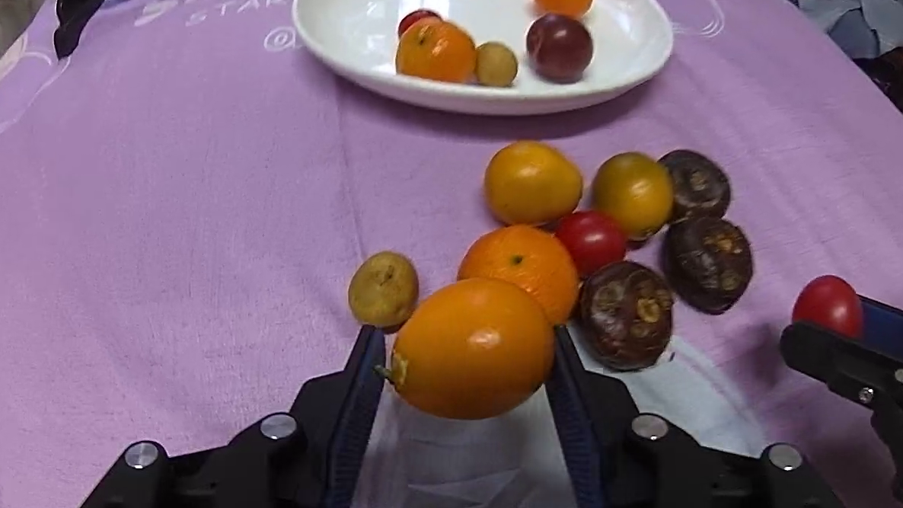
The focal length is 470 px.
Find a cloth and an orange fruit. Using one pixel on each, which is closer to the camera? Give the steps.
Cloth: pixel (165, 218), depth ≈ 19.9 cm
Orange fruit: pixel (473, 347), depth ≈ 9.8 cm
Compare the depths: 9.8 < 19.9
Closer to the camera: orange fruit
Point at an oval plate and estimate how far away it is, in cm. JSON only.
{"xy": [630, 81], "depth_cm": 22.6}
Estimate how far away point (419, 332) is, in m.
0.102
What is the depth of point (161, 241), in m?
0.191
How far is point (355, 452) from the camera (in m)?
0.083
